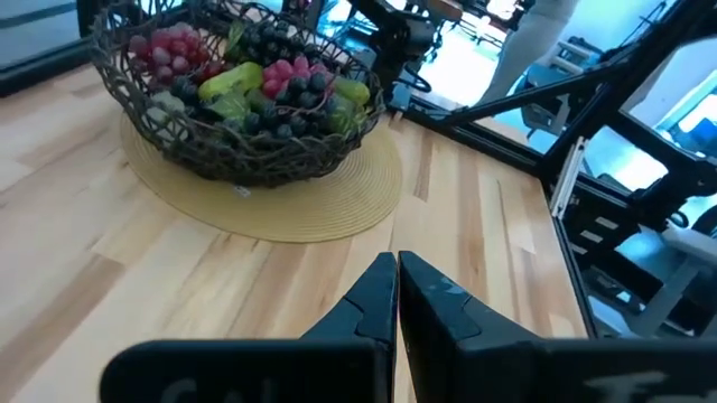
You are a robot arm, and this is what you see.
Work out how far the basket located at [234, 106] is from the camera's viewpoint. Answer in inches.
14.1 in.
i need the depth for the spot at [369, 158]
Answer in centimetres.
Maybe 54.8 cm.
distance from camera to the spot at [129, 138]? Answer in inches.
It's 16.0 in away.
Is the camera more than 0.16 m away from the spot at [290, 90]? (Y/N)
Y.
